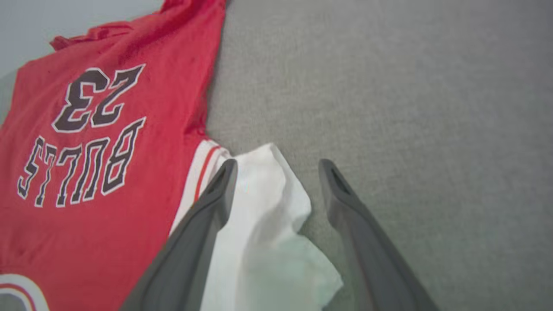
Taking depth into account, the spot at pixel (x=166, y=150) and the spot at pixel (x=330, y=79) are 14.7 centimetres apart.
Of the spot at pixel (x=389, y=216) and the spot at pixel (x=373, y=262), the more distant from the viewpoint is the spot at pixel (x=389, y=216).
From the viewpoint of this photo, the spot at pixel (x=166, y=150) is 17.4 centimetres away.
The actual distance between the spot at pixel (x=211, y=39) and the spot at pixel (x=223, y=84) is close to 7.6 centimetres.
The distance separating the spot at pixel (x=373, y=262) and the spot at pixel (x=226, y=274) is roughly 9.7 centimetres.
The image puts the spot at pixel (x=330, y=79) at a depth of 17.1 centimetres.
